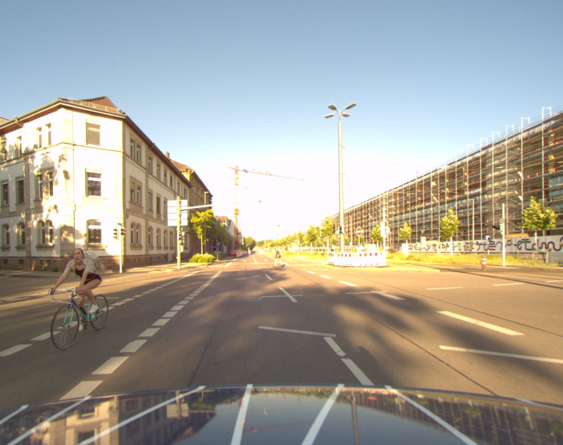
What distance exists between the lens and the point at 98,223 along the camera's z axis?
1908 centimetres

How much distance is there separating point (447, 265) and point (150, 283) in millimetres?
22422

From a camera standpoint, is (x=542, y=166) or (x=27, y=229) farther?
(x=542, y=166)

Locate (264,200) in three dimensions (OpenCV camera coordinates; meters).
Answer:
(-1.56, -1.67, 22.26)

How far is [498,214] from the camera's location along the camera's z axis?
55114 millimetres

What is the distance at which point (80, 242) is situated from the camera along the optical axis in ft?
59.4

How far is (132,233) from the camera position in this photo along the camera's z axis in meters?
22.2

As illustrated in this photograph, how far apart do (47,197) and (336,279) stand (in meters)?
21.6

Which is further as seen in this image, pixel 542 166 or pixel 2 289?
pixel 542 166

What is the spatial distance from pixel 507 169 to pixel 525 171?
7.27 feet

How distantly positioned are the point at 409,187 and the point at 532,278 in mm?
72248

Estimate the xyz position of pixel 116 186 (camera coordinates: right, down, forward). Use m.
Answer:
(-12.93, -2.78, 19.89)

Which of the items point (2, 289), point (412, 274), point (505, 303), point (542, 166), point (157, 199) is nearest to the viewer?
point (505, 303)

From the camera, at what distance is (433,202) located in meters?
70.7

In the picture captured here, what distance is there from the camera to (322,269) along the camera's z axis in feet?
65.4

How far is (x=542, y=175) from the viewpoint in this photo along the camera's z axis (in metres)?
46.1

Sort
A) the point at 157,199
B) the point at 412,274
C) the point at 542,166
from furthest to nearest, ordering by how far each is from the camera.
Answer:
the point at 542,166 > the point at 157,199 > the point at 412,274

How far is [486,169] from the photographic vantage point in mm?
57346

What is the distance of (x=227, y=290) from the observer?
33.8 ft

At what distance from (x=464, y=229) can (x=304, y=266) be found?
180 feet

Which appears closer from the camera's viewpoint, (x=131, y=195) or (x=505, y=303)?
(x=505, y=303)

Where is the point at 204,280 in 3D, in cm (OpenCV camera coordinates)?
(-418, 311, 1372)

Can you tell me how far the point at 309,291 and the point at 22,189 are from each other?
1008 inches
